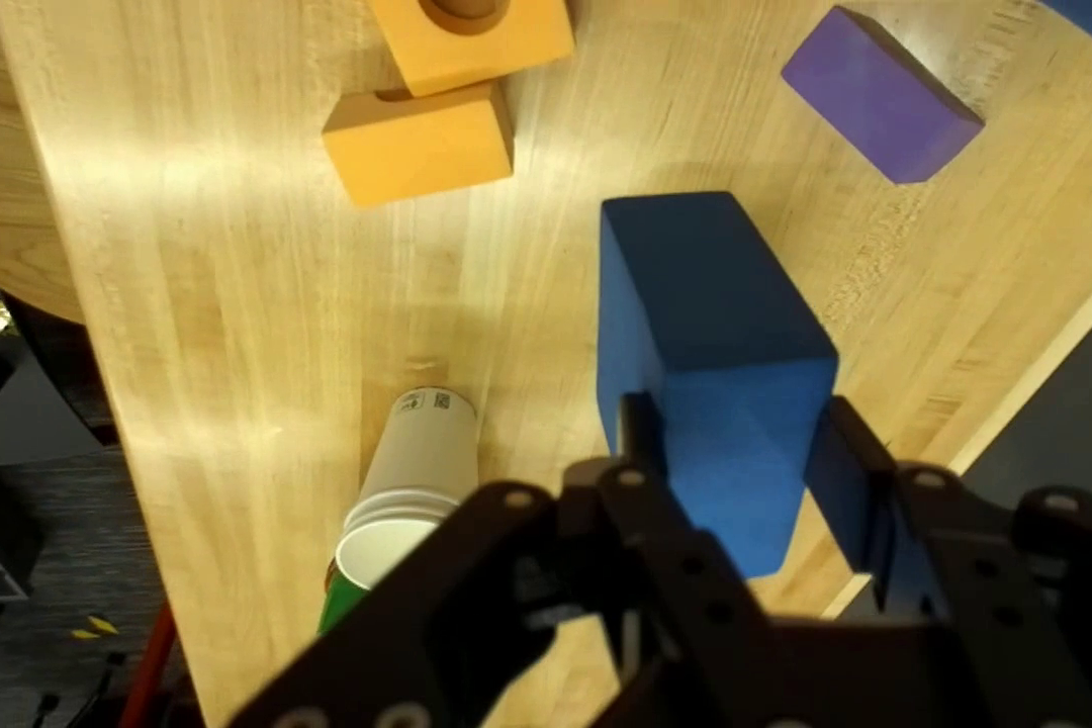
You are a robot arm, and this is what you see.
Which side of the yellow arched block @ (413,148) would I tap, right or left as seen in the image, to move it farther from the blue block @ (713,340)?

Right.

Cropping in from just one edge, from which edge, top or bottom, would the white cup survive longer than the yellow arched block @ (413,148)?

Top.

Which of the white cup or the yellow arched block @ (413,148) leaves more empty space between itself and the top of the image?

The white cup.

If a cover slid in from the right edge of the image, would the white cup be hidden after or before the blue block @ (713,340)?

After.

